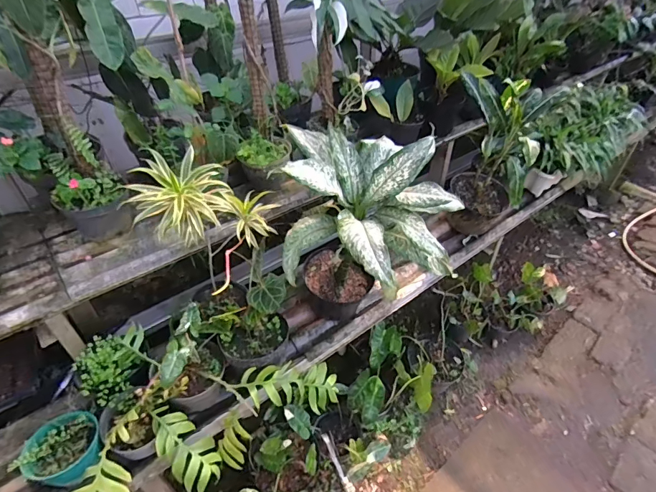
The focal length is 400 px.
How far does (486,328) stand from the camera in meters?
1.737

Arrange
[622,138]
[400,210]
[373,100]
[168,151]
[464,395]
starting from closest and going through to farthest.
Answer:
[400,210] < [168,151] < [373,100] < [464,395] < [622,138]

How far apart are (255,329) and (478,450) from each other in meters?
0.979

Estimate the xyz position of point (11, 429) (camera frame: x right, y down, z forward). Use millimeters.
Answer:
(-813, 474, 1089)

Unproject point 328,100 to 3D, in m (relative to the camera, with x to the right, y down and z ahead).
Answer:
(0.005, -0.506, 1.398)

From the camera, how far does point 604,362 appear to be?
1700mm

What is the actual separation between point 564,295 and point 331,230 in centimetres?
156.0

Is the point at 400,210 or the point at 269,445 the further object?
the point at 269,445

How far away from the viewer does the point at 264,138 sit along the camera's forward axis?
124.2 cm

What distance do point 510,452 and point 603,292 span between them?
3.770 feet

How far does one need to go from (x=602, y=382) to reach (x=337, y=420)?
114.1cm

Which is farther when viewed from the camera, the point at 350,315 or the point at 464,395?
the point at 464,395

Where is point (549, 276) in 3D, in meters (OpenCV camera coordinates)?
(1.185, 0.162, 2.067)

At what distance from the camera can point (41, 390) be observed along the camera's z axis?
117.2cm

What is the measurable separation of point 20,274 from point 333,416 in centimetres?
105.6

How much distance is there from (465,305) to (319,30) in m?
1.238

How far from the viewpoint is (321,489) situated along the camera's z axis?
1.351 metres

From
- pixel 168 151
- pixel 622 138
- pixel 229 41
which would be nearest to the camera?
pixel 168 151

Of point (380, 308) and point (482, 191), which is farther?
point (482, 191)

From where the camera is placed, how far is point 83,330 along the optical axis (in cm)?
166.0

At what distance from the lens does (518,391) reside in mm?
1615

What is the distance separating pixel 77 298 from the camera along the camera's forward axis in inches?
40.33

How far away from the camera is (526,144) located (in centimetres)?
131.3
